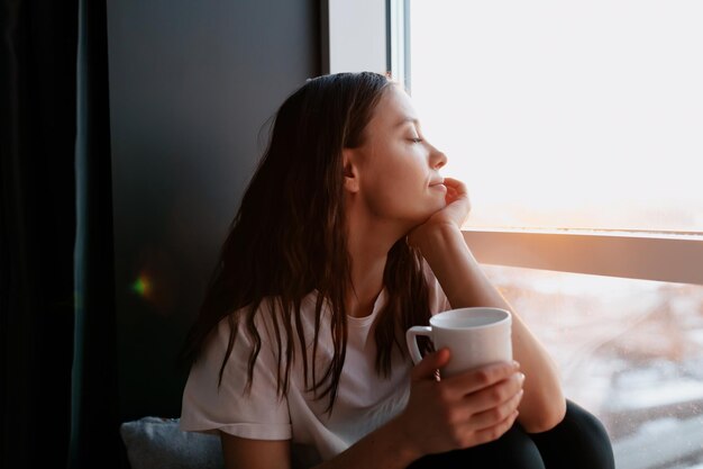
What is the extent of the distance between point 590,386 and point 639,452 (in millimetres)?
152

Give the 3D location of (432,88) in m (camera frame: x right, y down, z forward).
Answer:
(0.21, -0.39, 1.54)

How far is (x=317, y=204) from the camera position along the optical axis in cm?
101

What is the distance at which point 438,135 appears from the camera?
152 centimetres

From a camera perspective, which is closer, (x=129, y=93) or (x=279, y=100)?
(x=129, y=93)

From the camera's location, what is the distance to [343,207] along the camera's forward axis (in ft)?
3.38

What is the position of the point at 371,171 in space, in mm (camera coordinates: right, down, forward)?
(34, -109, 1009)

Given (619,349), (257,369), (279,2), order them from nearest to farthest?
(257,369)
(619,349)
(279,2)

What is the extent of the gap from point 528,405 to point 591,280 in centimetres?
44

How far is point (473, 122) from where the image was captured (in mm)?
1427

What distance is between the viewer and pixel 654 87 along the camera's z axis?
108 cm

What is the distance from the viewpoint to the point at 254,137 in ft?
4.58

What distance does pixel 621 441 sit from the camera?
119 cm

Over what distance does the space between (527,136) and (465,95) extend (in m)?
0.21

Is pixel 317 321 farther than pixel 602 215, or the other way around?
pixel 602 215

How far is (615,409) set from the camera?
1.20 meters

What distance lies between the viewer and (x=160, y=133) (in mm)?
1250

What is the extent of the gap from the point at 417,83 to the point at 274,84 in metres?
0.41

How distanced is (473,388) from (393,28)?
1.23m

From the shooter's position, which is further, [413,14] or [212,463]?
[413,14]

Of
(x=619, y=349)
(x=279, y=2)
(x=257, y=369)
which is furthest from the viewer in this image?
(x=279, y=2)

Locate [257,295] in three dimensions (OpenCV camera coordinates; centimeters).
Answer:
(-16, 10, 99)

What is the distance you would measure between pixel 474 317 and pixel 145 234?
2.60ft
